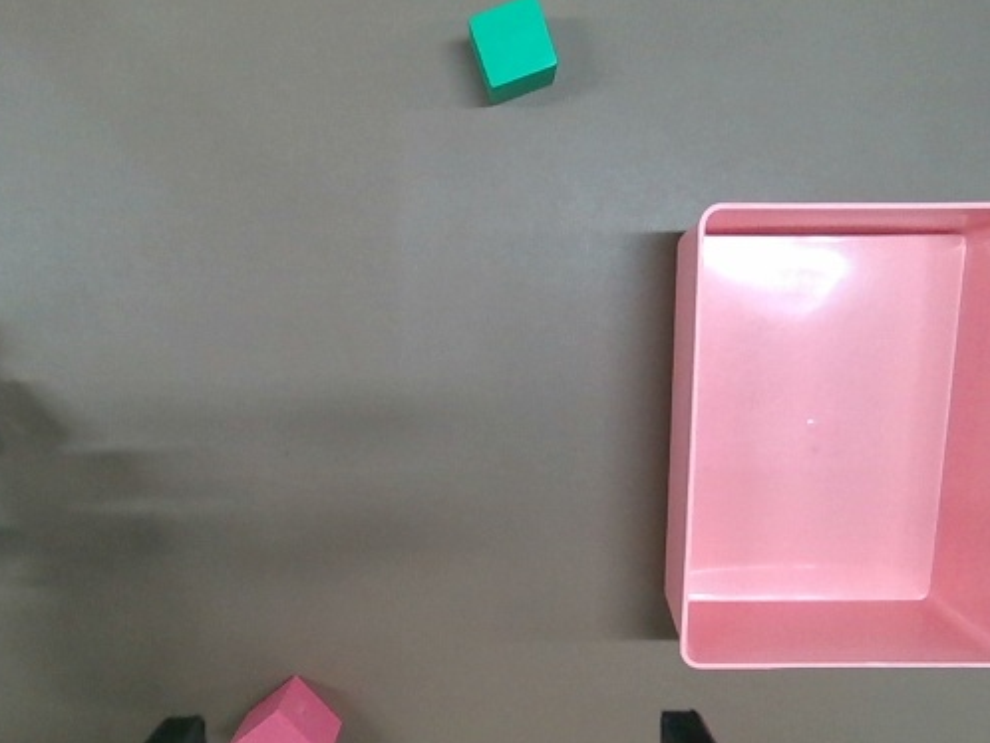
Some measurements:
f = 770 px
How far should the jaws open to grab the green cube at [513, 48]?
51 millimetres.
For the green cube at [513, 48] and the pink bin at [867, 350], whose distance to the camera is larger?
The pink bin.
The green cube at [513, 48] from the pink bin at [867, 350], distance?
355 millimetres.
